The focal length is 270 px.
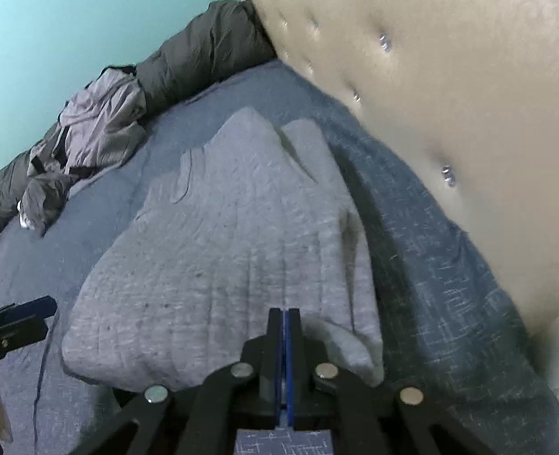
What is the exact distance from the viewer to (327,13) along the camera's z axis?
0.267 m

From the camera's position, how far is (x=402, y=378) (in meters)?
0.143

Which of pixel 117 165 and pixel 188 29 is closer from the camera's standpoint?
pixel 117 165

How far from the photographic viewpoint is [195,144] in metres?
0.439

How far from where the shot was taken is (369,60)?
24.0 centimetres

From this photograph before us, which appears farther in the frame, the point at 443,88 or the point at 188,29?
the point at 188,29

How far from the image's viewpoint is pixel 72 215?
45.7cm

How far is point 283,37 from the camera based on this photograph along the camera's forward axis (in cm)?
52.7

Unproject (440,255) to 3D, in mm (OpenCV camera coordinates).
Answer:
(125, 20, 182)

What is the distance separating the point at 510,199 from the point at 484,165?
31 mm

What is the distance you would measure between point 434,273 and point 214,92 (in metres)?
0.603

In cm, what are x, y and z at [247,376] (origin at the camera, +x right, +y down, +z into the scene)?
(-1.0, 4.6, 7.4)

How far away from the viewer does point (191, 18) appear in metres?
0.654

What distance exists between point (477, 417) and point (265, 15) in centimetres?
84.6

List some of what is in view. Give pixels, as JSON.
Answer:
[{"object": "teal wall", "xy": [63, 9]}]

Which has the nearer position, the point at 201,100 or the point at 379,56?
the point at 379,56

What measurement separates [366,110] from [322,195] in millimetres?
185

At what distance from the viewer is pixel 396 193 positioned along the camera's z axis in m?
0.237
